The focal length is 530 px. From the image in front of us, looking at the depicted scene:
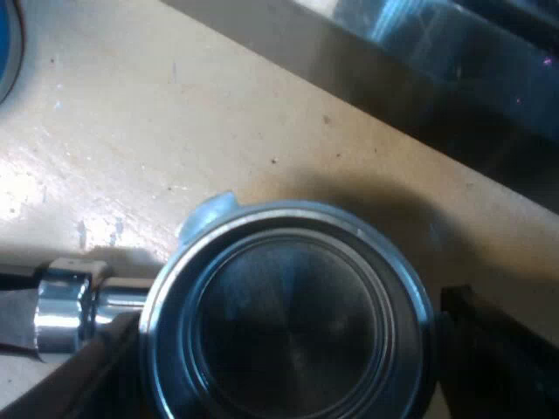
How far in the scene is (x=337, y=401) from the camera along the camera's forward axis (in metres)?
0.120

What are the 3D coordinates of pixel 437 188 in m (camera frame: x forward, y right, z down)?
(0.142, 0.040, -0.008)

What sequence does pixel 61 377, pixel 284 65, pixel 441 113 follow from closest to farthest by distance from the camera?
pixel 61 377 → pixel 441 113 → pixel 284 65

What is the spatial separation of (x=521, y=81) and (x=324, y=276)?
5.9cm

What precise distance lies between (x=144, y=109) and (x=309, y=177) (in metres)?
0.049

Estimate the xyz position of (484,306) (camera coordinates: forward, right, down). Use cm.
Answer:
(10.1, 3.7, 1.6)

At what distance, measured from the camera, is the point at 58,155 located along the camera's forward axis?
0.488 feet

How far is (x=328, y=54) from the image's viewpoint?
104 mm

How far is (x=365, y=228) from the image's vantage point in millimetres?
108

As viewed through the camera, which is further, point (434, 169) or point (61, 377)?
point (434, 169)

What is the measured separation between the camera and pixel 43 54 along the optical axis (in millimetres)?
148

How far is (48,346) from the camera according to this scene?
125 millimetres

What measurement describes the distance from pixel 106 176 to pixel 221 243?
2.13 inches

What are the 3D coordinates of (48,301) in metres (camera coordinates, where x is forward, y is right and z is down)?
(0.125, -0.056, 0.019)

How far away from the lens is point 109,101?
147 millimetres

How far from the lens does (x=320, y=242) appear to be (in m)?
0.119

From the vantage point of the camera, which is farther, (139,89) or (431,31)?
(139,89)

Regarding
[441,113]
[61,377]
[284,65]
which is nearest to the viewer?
[61,377]

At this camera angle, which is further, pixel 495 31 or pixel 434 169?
pixel 434 169

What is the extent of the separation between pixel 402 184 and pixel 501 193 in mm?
26

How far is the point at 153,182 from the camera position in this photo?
0.483 feet

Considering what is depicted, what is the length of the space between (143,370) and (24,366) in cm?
7.2

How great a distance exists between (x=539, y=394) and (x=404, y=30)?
2.31 inches
